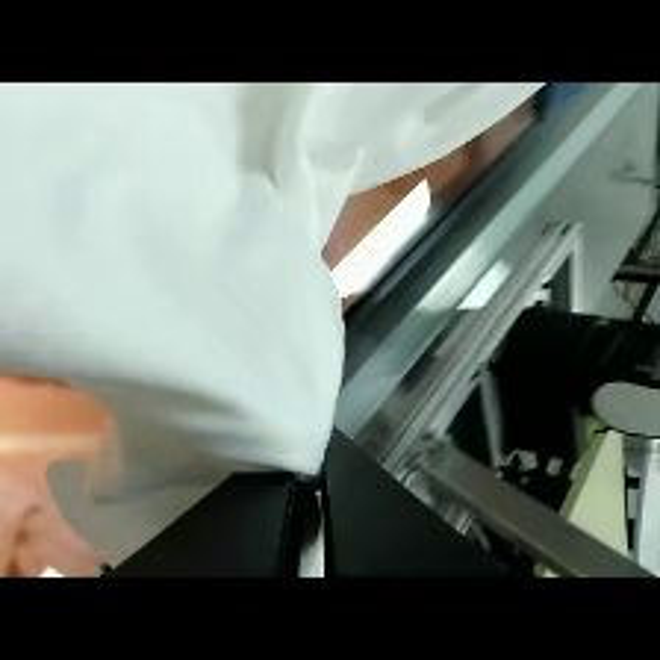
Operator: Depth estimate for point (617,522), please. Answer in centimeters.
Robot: 124.4 centimeters
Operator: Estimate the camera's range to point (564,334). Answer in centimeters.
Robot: 63.8 centimeters
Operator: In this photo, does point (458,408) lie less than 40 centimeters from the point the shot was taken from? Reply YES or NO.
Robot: NO
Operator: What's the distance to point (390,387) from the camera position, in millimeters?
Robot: 540 millimeters
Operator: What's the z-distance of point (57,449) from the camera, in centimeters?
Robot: 32.8 centimeters
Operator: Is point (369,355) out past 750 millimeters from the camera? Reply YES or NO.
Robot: NO
